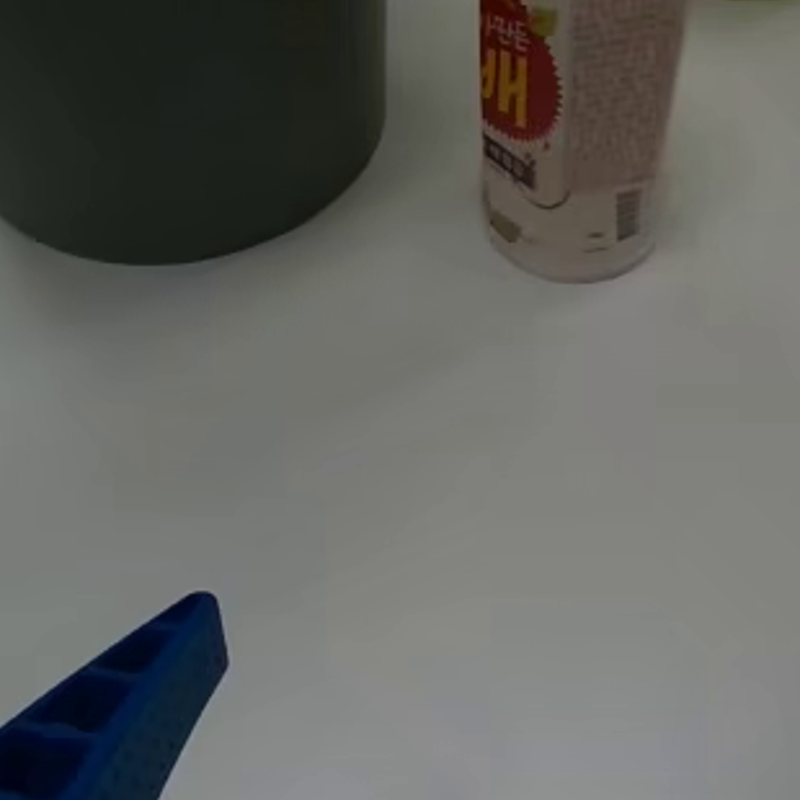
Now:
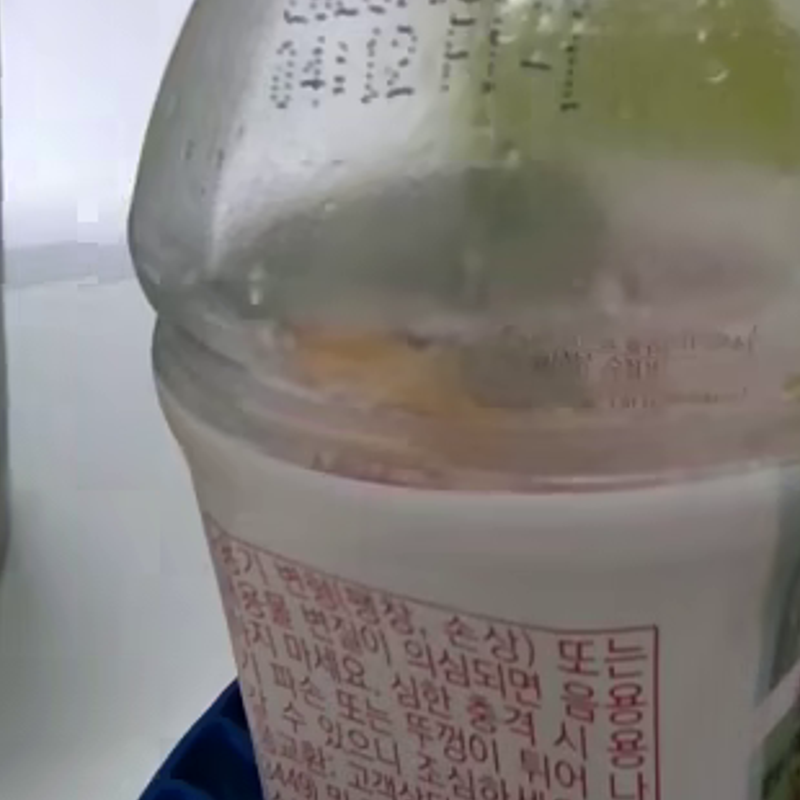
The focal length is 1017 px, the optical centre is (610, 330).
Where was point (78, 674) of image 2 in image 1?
[441, 124]
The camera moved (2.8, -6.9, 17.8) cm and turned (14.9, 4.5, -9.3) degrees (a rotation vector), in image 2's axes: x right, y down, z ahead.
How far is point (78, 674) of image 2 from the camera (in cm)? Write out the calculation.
Match in image 1: (441, 124)
Lens distortion: small
With the camera's turn undone = (441, 124) rotated by (-14.9, -4.5, 9.3) degrees = (376, 358)
Parallax in y = 358 - 674 = -316 px
Pixels from centre = 358 - 330 = 28 px
Depth = (focal length * move down - pixels from centre * move ahead) / parallax = (1017 * (-6.9) - 28 * 17.8) / (-316) = (-7017.3 - 498.4) / (-316) = -7515.7 / (-316) = 23.8 cm
